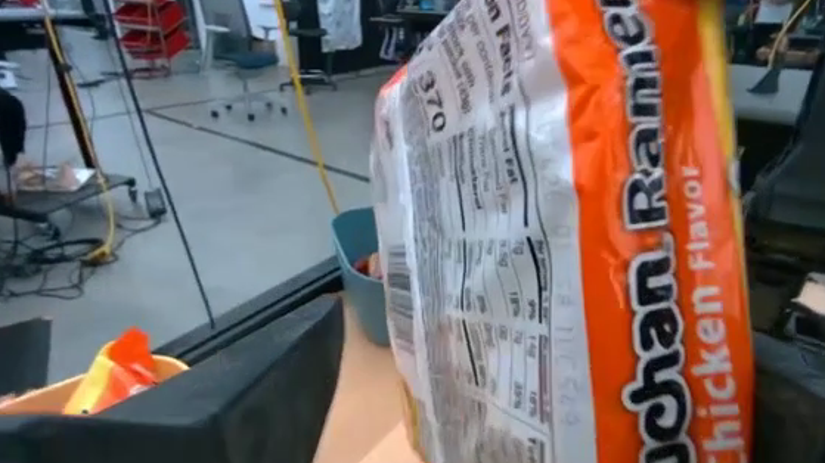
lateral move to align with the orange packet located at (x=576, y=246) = 7 mm right
